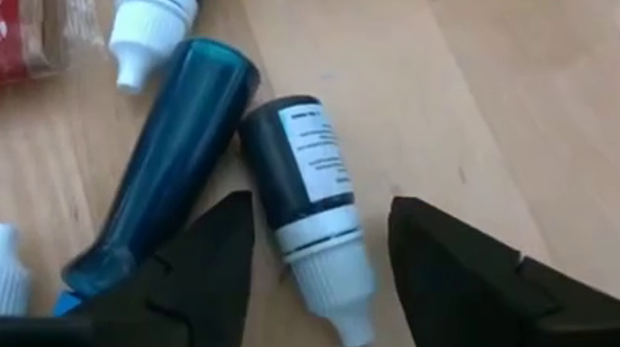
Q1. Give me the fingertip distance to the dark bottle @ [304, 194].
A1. 0.6 inches

